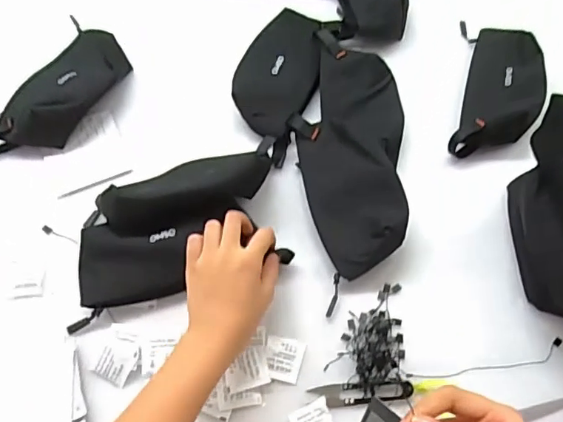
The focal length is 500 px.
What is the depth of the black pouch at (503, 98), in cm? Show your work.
Edges: (463, 21), (463, 158)
Real size ≈ 17.5 cm
Size in the image = 158 - 21 = 137 px
Distance from the camera = focal length · real size / size in the image = 500 · 17.5 / 137 = 63.9 cm
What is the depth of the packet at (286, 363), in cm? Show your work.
Edges: (289, 338), (278, 381)
Real size ≈ 4.5 cm
Size in the image = √((289 - 278)² + (381 - 338)²) = 44 px
Distance from the camera = focal length · real size / size in the image = 500 · 4.5 / 44 = 51.1 cm
